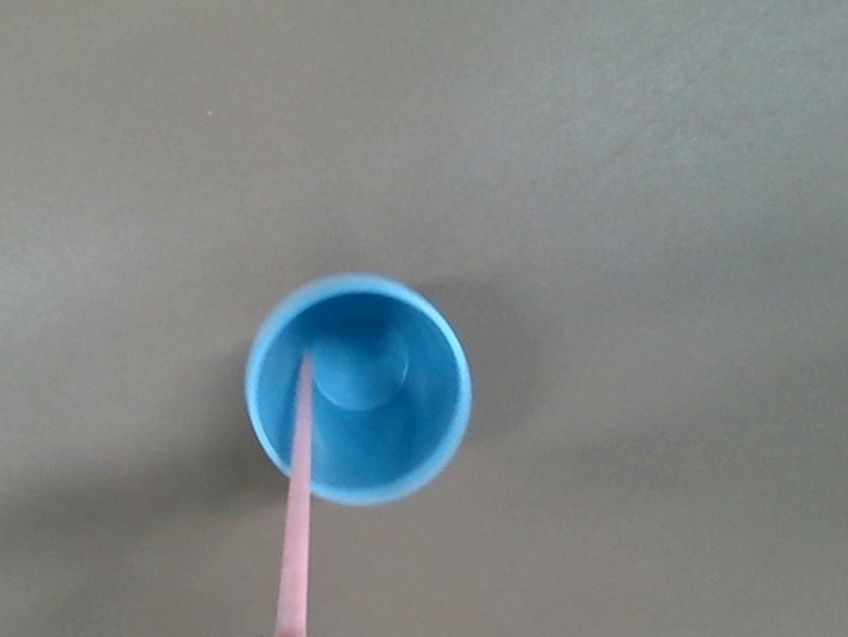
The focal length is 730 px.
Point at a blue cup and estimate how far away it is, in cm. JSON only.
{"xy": [391, 368], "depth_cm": 34.8}
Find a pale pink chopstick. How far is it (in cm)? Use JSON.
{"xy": [294, 632], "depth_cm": 15.8}
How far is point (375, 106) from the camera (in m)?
0.340
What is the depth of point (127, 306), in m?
0.363
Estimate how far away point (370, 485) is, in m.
0.281
